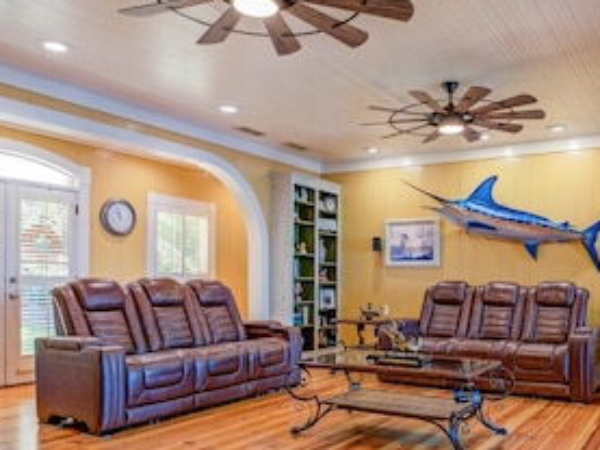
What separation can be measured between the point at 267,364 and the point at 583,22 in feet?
12.6

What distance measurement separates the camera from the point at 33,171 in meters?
6.69

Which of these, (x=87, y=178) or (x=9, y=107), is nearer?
(x=9, y=107)

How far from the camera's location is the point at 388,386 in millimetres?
5824

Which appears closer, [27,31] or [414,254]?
[27,31]

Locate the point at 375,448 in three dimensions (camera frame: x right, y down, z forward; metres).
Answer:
(0.51, 1.46, 3.61)

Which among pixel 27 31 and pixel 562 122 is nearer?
pixel 27 31

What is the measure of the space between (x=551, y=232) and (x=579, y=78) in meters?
2.16

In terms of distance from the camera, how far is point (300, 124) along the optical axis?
6.42m

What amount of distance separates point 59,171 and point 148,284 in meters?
2.03

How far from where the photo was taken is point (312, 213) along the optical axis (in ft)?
25.0

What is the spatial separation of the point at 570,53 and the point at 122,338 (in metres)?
4.18

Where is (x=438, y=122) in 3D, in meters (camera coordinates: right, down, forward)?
(1.15, -0.82, 4.62)

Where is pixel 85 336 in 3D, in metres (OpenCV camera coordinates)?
(-1.61, 0.90, 4.81)

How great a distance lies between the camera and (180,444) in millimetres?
3953

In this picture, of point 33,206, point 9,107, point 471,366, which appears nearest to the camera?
point 471,366

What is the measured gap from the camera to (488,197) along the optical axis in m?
6.64

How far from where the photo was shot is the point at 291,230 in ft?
23.5

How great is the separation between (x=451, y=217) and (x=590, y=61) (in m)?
3.04

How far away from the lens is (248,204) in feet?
23.3

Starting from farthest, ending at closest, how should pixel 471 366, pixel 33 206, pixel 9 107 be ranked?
pixel 33 206
pixel 9 107
pixel 471 366

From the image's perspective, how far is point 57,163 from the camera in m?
6.70

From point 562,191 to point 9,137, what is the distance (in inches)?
228
